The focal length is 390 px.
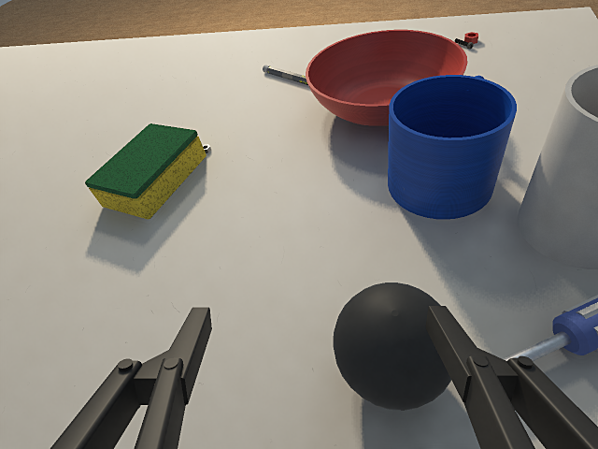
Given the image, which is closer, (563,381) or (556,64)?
(563,381)

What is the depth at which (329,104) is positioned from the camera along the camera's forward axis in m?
0.38

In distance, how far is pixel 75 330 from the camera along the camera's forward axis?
0.965ft

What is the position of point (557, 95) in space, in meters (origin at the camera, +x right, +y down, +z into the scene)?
(0.265, -0.132, 0.397)

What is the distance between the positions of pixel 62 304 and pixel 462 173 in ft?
1.07

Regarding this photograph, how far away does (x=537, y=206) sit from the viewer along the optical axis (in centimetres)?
26.3

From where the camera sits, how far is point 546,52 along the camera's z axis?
0.46 metres

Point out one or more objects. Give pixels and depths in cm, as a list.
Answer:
- sponge [147, 170]: 36.2 cm
- ball [390, 347]: 18.3 cm
- nut [206, 148]: 42.3 cm
- mug [448, 163]: 27.0 cm
- bowl [378, 70]: 46.3 cm
- pencil [285, 74]: 50.5 cm

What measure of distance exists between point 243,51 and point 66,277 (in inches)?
16.51

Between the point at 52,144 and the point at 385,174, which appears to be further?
the point at 52,144

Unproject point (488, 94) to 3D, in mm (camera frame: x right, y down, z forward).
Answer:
(147, -101, 300)

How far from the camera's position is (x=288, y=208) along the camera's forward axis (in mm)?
348

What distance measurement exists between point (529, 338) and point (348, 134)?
253mm

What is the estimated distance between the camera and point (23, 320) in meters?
0.31

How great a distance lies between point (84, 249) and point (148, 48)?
454 mm

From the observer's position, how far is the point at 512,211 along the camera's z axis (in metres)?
0.31

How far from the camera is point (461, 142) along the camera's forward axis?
0.841ft

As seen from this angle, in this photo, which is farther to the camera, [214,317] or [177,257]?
[177,257]
